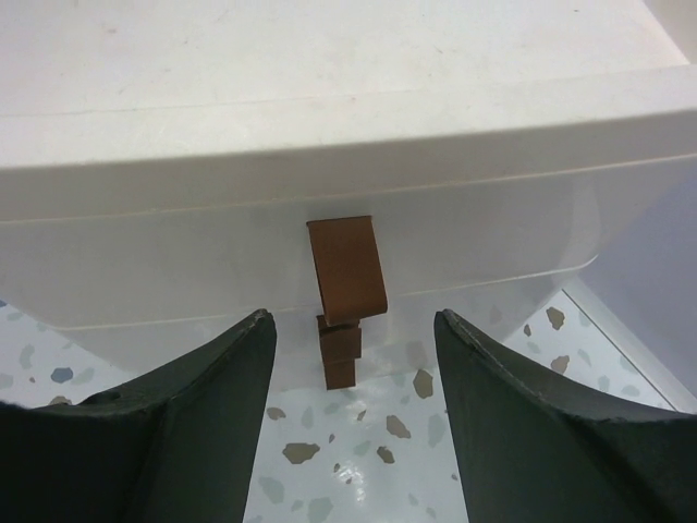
depth from camera for point [653, 27]
a: 11.3 inches
b: 1.5 inches
c: 3.0 inches
d: 5.8 inches
d: 5.8 inches
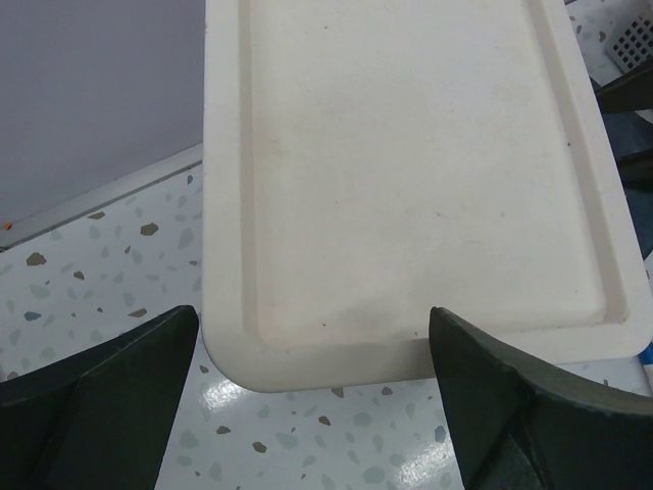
depth from camera for point [515, 221]
a: 4.0 inches
b: 14.5 inches
c: 7.6 inches
d: 27.7 inches
c: 7.6 inches
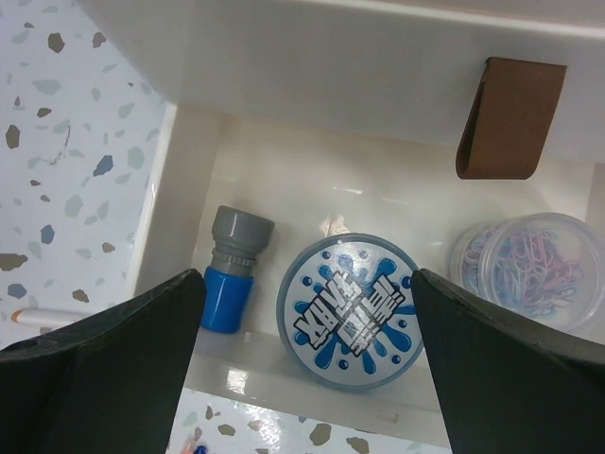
depth from camera for point [229, 325]
a: 4.4 inches
b: 2.5 inches
c: 13.8 inches
d: 7.8 inches
d: 7.8 inches
